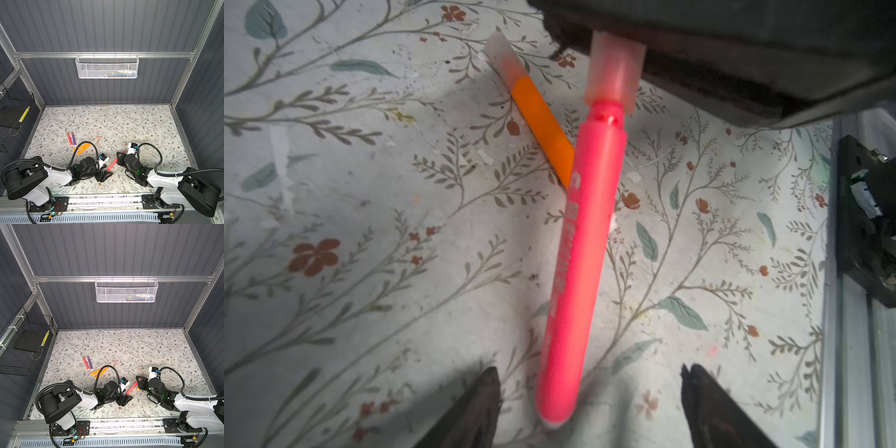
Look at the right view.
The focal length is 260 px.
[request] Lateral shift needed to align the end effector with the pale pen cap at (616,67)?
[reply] right: 0.3 inches
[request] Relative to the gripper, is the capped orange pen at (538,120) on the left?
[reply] yes
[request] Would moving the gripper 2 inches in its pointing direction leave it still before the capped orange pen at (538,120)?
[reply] yes
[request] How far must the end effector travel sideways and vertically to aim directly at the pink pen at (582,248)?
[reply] left: 0.1 inches; up: 1.9 inches
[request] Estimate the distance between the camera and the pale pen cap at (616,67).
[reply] 2.7 inches
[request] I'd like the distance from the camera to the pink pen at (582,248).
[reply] 3.0 inches
